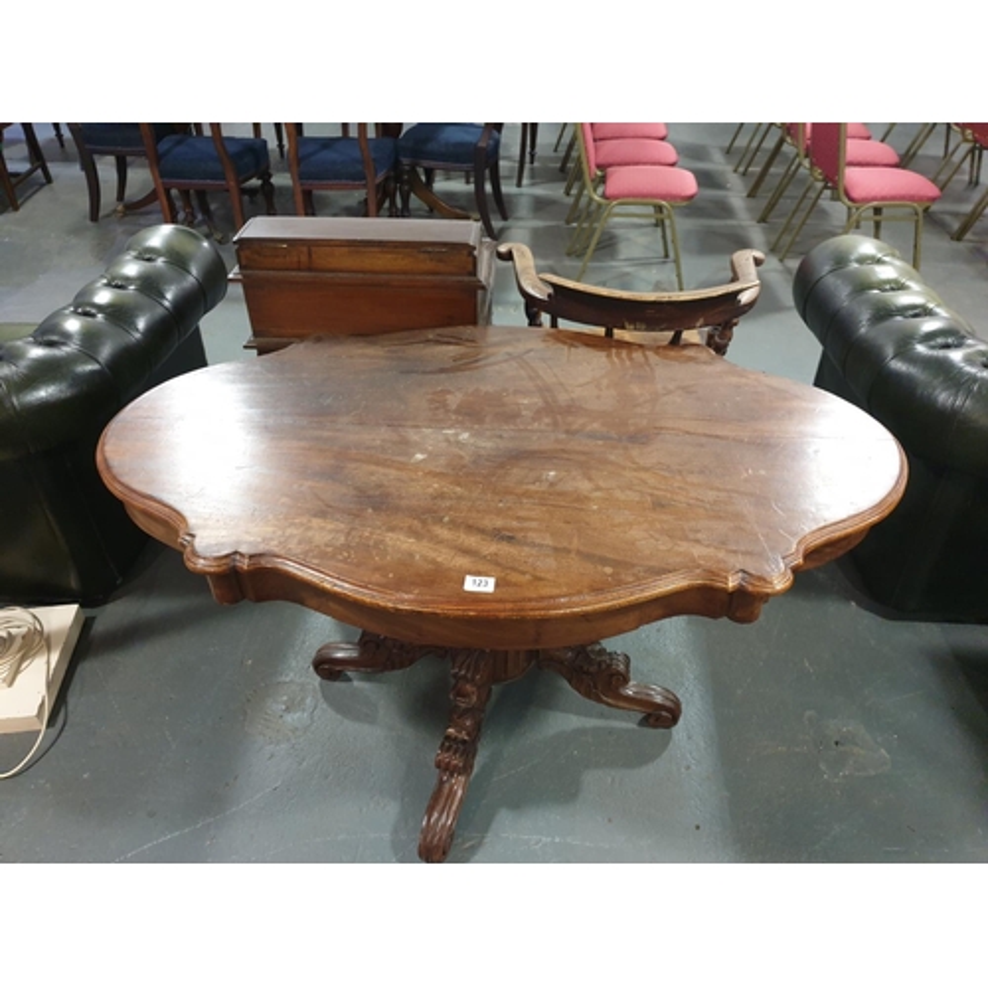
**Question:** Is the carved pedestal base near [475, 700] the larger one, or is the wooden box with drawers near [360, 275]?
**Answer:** carved pedestal base

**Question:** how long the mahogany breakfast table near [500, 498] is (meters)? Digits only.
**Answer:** 1.33

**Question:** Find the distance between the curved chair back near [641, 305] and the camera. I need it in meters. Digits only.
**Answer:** 2.03

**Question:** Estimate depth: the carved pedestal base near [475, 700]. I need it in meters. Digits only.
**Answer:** 2.01

